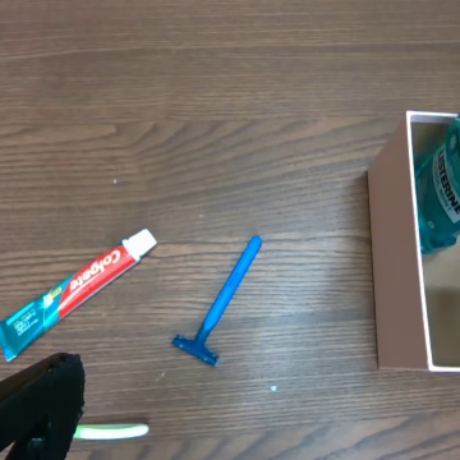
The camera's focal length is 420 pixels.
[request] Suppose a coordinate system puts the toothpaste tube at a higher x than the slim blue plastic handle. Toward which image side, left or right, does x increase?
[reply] Left
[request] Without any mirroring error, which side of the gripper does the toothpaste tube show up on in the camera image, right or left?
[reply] Left
